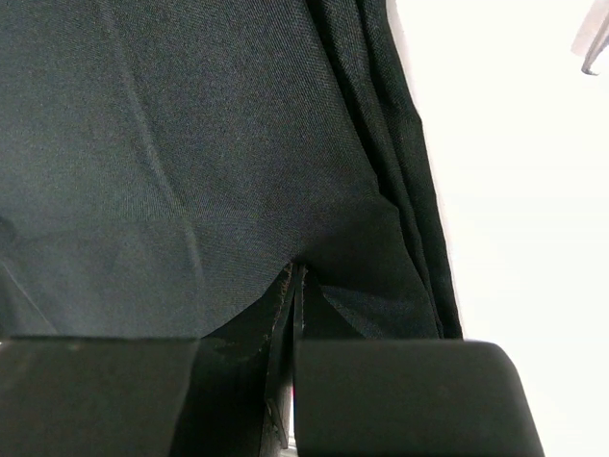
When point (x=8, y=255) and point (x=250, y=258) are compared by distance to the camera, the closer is point (x=250, y=258).
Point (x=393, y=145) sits 10.4 cm from the camera.
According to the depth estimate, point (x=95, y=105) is 13.2 cm from the camera.
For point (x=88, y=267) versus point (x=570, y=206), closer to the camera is point (x=570, y=206).
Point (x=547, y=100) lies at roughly 8.5 cm from the camera.
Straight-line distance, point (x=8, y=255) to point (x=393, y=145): 22.5 cm.
